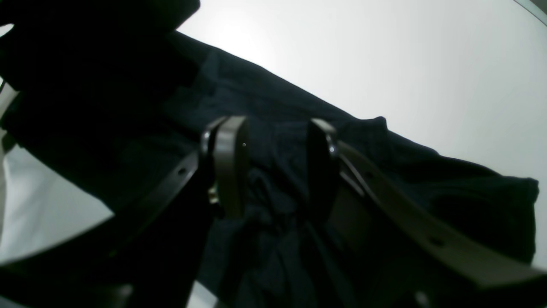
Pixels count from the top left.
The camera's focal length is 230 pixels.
- What is the distance between the camera and the spot at [542, 234]? In mm, please.
- Close to 213 mm.
- What is the direct line distance between the spot at [387, 27] and the spot at [282, 69]? In mm, please.
- About 161 mm apart.
- How far from the camera would you say the spot at [501, 93] is? In mm, please.
- Depth: 275 mm.
- Find the real distance, not the image one, between the spot at [542, 234] and the spot at [276, 105]. In mm, please.
- My estimate is 277 mm.
- Which lies at the greater depth: the spot at [217, 293] or the spot at [276, 105]?
- That would be the spot at [276, 105].
